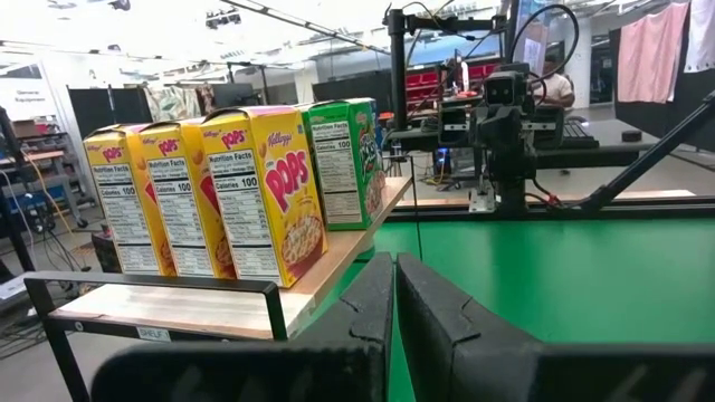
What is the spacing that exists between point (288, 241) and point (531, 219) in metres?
0.596

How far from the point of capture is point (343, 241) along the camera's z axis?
0.329 m

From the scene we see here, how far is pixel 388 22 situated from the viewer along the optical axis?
3.868 ft

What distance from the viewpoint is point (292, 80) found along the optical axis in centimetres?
497.9

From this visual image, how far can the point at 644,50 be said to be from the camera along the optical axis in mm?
4501

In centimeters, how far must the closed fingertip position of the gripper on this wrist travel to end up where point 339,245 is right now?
21.5

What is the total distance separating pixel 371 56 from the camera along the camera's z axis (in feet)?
15.940

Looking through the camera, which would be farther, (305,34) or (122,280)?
(305,34)

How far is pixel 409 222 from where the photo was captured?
77.5cm

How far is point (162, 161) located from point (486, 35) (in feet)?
4.174

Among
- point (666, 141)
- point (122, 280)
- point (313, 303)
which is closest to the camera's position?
point (313, 303)

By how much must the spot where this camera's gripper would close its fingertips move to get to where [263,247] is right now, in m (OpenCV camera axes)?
(-0.076, 0.010, 0.136)

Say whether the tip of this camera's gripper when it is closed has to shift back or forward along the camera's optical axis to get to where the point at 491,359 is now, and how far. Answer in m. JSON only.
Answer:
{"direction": "back", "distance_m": 0.064}

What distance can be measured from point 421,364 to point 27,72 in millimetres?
5735

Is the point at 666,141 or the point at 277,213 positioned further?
the point at 666,141

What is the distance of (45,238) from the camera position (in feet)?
10.479

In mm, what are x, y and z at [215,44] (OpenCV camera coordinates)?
(-1922, -2115, 4737)

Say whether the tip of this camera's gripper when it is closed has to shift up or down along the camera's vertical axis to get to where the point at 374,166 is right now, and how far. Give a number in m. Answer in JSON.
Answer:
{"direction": "up", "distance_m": 0.059}

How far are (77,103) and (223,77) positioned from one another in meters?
1.728

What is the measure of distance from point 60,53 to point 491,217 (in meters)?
5.580

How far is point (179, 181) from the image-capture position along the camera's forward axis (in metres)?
0.248

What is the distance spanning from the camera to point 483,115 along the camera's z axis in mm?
544

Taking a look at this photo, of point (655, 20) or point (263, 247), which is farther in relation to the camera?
point (655, 20)

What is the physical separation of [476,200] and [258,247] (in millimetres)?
649

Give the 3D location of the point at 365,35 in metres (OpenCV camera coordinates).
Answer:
(0.066, -2.221, 4.727)

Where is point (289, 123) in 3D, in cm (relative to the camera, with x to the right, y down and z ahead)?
(-5.2, -6.0, 26.7)

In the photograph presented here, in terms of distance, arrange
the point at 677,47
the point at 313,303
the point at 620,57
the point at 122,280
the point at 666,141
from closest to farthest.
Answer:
the point at 313,303
the point at 122,280
the point at 666,141
the point at 677,47
the point at 620,57
